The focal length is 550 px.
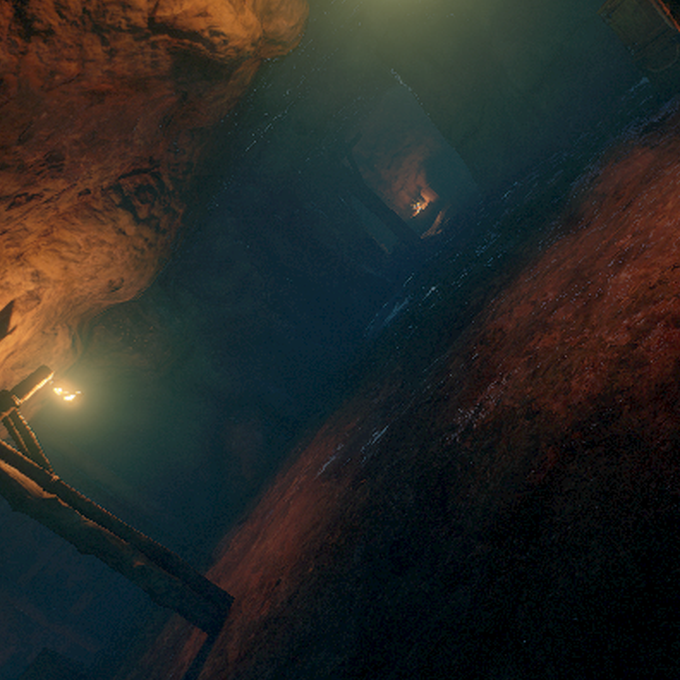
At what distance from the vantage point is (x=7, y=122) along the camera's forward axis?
5927 millimetres

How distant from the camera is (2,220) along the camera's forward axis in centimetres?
706

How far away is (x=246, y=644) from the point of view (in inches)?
255

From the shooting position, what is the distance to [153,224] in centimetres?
995

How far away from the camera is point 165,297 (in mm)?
13796

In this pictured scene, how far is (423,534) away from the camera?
16.0ft

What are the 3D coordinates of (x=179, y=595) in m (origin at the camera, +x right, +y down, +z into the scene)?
(-2.13, 3.48, 7.72)

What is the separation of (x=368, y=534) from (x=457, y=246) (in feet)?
30.6

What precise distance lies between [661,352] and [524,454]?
1.34 meters

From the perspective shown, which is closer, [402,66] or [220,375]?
[402,66]

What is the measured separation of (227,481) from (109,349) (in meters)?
3.97

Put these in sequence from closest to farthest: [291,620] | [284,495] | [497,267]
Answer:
[291,620], [497,267], [284,495]

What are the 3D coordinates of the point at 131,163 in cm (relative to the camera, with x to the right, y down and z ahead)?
(-291, -250, 842)

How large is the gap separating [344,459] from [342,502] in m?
1.32

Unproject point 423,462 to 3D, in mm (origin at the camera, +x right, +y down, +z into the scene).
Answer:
(919, 1330, 5806)

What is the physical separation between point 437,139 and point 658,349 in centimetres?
2065

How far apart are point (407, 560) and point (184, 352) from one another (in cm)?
1047

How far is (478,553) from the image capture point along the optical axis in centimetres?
395

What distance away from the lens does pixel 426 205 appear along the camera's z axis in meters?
23.1

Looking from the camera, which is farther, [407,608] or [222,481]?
[222,481]

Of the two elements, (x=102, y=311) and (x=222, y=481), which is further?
(x=222, y=481)

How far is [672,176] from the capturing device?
18.6ft

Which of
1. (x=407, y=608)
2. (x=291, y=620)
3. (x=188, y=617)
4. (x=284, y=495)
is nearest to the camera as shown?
(x=407, y=608)
